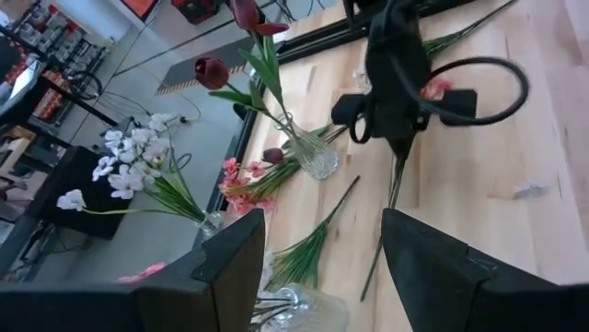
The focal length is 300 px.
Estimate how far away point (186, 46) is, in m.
3.699
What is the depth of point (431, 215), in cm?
43.0
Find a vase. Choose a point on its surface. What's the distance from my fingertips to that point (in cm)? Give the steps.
Where the fingertips would meet: at (324, 221), depth ≈ 11.0 cm
Vase: at (317, 158), depth ≈ 53.9 cm
Ahead = object depth - fingertip depth = 53.9 - 11.0 = 42.9 cm
Right of the fingertips ≈ 2.7 cm
Down from the fingertips ≈ -3.8 cm
Total distance = sqrt(ahead^2 + right^2 + down^2) = sqrt(42.9^2 + 2.7^2 + (-3.8)^2) = 43.2 cm
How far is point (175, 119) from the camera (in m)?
2.922
